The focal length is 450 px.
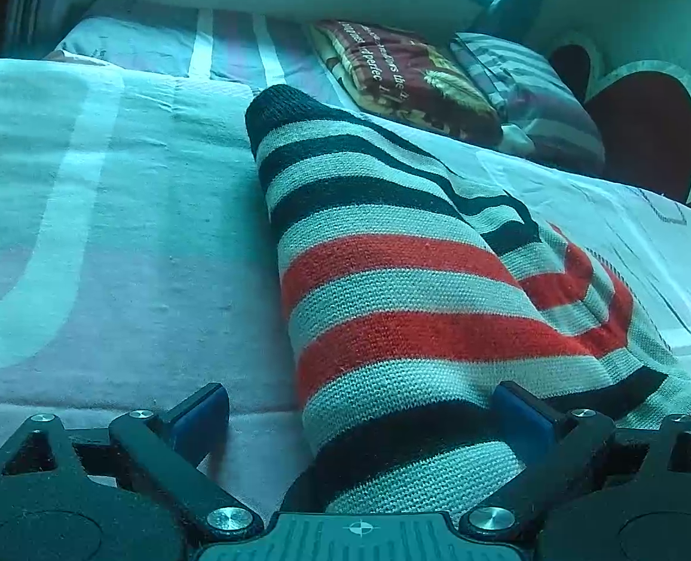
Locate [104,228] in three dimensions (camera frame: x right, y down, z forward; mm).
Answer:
(-104, -23, 172)

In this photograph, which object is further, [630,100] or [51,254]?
[630,100]

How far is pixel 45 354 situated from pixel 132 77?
20.8cm

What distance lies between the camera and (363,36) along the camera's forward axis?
125.7 cm

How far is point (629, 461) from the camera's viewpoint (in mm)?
78

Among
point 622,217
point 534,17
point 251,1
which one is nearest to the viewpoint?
point 622,217

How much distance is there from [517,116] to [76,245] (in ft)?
4.760

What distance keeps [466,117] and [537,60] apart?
2.187 ft

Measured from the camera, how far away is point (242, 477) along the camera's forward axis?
13.1cm

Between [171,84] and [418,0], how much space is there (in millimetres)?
1777

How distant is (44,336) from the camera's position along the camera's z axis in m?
0.132

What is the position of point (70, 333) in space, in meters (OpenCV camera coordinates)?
(-0.099, 0.019, 0.138)

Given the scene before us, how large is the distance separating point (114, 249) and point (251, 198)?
0.263 ft

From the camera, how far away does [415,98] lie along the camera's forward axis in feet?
3.730

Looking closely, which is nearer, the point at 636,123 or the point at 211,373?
the point at 211,373

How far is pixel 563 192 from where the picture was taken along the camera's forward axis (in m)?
0.432

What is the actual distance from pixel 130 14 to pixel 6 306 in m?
1.431

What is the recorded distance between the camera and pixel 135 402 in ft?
0.438

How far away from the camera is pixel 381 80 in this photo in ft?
3.547

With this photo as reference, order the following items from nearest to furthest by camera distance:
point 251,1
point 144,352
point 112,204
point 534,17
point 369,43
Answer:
point 144,352 < point 112,204 < point 369,43 < point 251,1 < point 534,17

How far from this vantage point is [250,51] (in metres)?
1.186

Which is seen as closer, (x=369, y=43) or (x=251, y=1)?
(x=369, y=43)

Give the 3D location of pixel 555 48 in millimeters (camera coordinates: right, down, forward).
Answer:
(1039, -1173, 1837)
